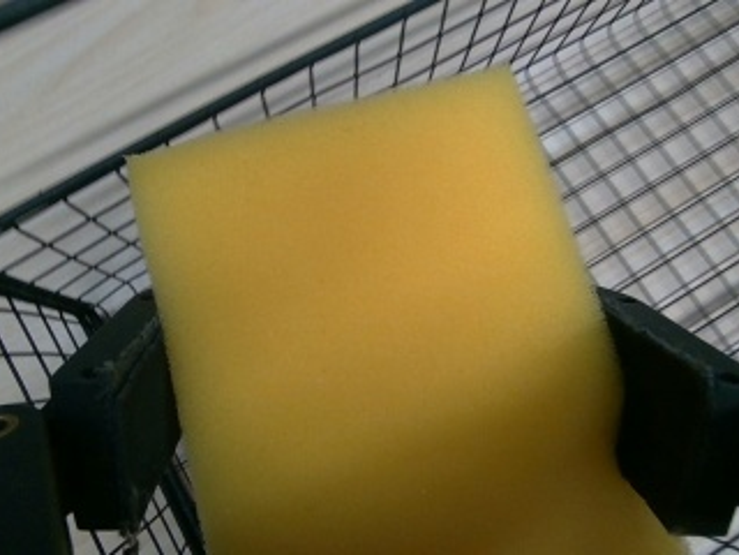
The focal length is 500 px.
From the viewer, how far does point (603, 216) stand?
19.3 centimetres

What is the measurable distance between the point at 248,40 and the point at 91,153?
0.077 metres

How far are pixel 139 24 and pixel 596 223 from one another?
19.6 cm

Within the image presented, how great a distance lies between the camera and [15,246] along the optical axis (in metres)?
0.178

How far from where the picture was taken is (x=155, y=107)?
19.2cm

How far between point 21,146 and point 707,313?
264mm

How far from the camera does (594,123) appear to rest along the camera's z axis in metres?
0.200

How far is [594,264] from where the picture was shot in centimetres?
18.8

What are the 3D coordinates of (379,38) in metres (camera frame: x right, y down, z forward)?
(0.004, -0.096, 0.202)

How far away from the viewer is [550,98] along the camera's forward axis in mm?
201

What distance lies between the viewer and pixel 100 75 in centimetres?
19.3

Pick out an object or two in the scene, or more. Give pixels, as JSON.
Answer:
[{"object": "yellow sponge", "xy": [377, 336]}]

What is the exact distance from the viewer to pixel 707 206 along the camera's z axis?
19.5 centimetres

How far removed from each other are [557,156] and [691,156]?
5.1 cm

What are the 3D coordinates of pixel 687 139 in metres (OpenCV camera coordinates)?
(0.122, -0.053, 0.201)
